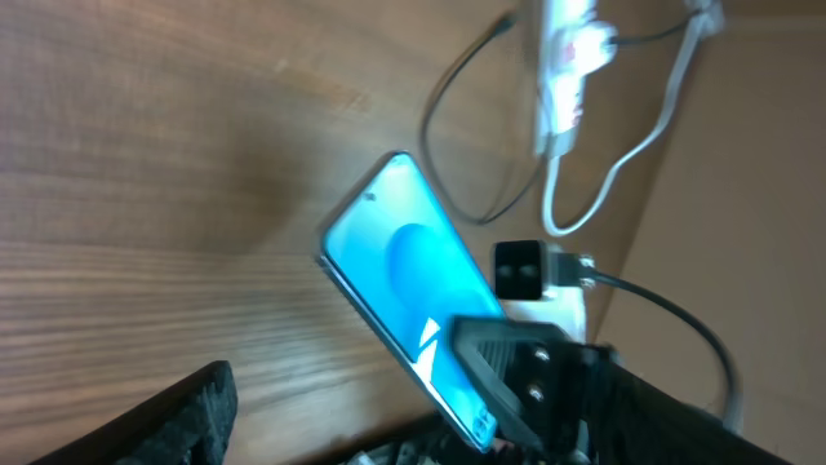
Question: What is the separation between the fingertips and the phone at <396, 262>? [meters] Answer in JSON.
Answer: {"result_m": 0.088}

